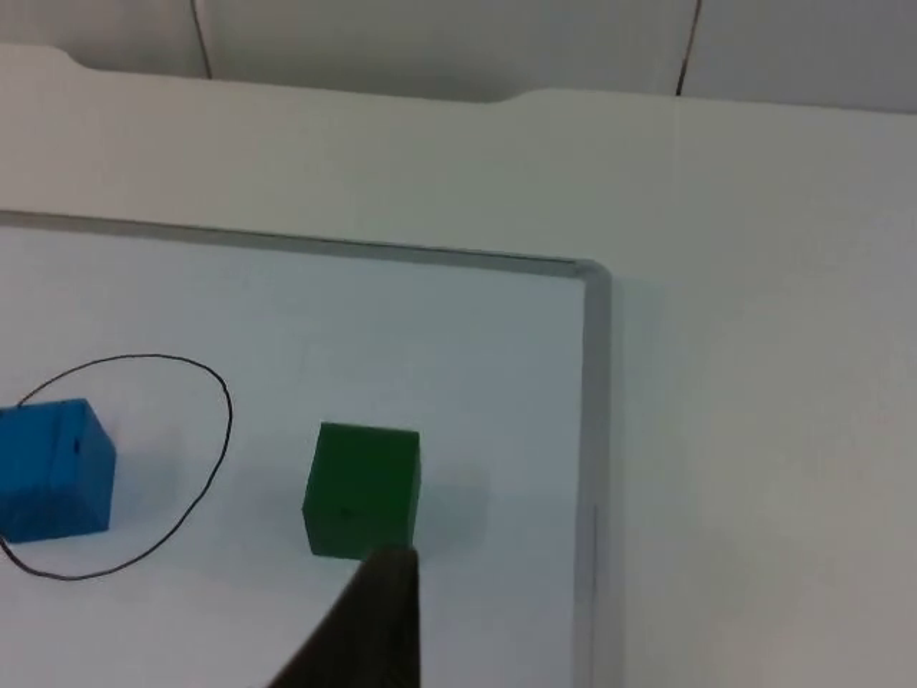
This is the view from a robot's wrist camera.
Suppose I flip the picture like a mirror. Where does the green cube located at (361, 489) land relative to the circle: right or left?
left
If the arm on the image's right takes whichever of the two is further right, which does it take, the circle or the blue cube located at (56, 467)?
the circle
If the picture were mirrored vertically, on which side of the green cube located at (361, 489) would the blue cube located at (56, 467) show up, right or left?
left
